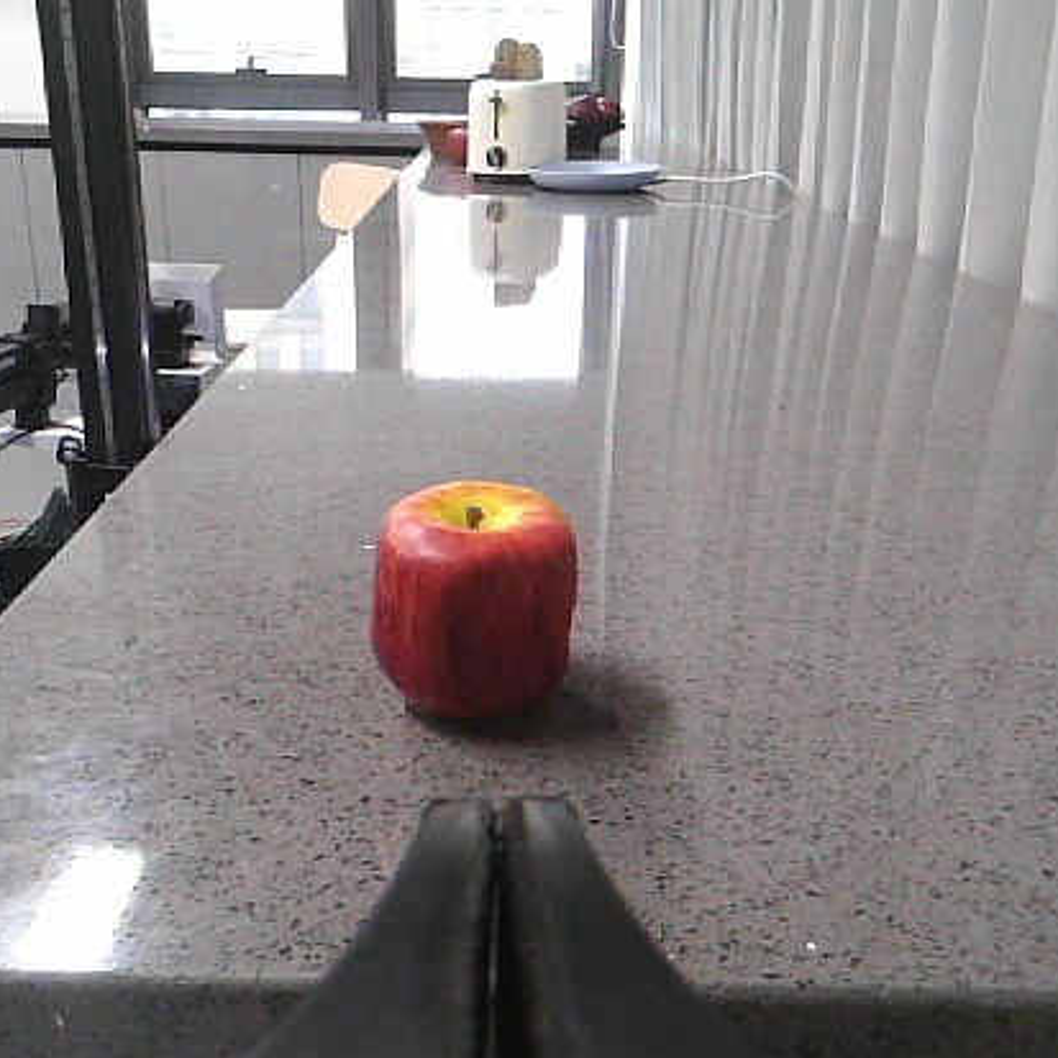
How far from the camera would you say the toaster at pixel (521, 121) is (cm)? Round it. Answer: About 223 cm.
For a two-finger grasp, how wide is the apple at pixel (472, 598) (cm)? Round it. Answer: Looks like 6 cm.
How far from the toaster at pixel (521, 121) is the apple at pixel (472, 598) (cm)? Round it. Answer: 203 cm
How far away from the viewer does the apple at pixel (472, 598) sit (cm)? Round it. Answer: The depth is 36 cm.
